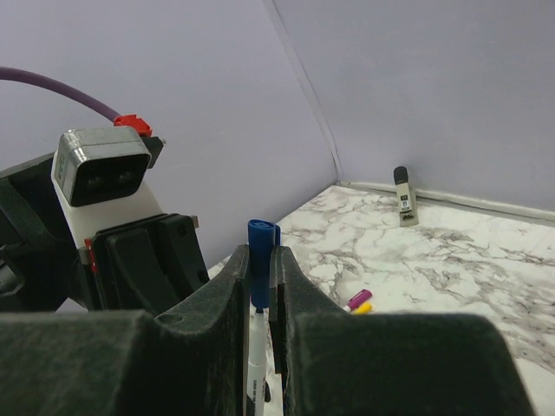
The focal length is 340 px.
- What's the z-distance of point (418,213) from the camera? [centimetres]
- 65.3 cm
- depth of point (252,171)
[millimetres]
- 827 mm
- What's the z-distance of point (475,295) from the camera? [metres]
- 0.442 m
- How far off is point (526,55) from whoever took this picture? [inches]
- 17.3 in
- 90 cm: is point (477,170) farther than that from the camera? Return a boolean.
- false
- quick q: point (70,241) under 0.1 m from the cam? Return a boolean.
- false
